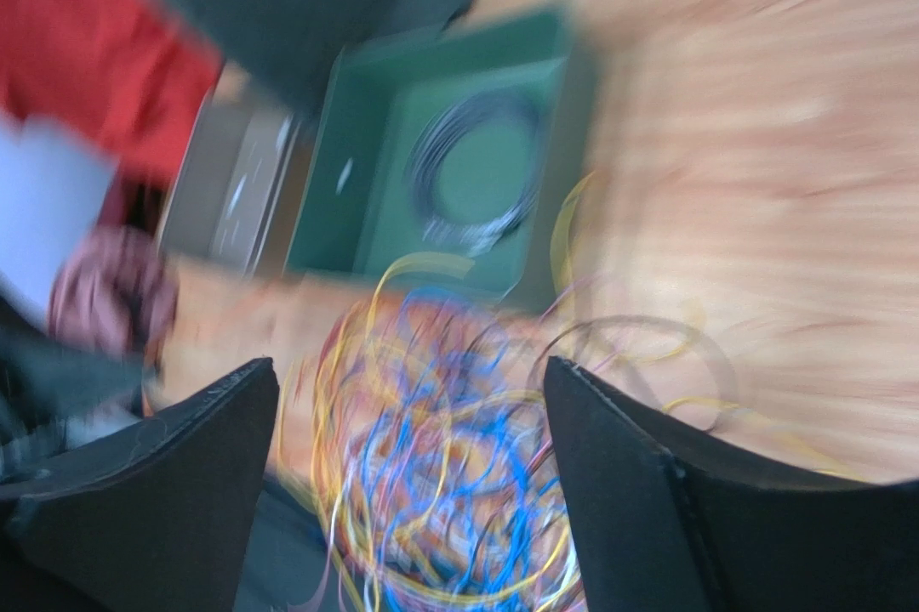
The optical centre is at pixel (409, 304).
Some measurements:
With x right, y down, z forward as the camera axes, give the position of the grey coil relative to the gripper's fingertips in centimetres.
=> (6.8, -16.2, 24.9)
